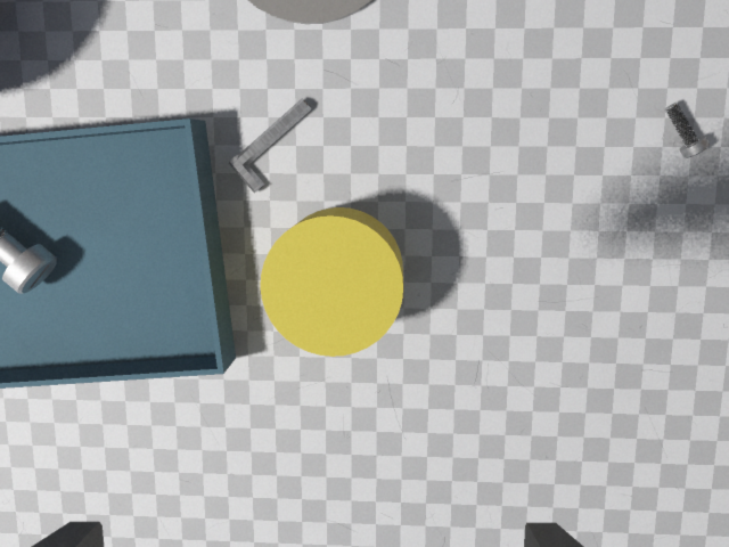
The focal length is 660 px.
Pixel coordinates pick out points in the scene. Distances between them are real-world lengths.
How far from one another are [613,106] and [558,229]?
5.8 centimetres

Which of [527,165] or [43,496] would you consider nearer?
[527,165]

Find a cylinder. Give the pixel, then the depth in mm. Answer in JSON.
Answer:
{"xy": [333, 282], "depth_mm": 273}

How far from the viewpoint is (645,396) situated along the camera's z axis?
1.033ft

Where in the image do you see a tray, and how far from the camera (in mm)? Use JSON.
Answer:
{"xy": [114, 256], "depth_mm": 313}

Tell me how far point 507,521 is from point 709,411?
11.1 cm

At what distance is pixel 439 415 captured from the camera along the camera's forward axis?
1.059ft

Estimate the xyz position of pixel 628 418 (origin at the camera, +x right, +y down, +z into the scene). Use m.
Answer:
(0.127, 0.070, 0.318)

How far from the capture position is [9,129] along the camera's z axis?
0.308m

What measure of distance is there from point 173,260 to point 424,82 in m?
0.142

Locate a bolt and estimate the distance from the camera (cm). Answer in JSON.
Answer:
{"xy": [24, 263], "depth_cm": 29.4}

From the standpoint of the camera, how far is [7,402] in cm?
33.4

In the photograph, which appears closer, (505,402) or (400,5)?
(400,5)

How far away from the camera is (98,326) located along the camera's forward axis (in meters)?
0.321

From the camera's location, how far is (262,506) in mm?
337

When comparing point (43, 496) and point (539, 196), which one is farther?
point (43, 496)

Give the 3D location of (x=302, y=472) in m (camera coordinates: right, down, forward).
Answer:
(-0.031, 0.100, 0.333)

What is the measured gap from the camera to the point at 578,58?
0.288 metres

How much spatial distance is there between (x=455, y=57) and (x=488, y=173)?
5.3 centimetres

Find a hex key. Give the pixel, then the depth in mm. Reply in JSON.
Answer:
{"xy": [265, 143], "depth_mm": 297}

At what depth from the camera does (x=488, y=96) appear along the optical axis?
293 millimetres
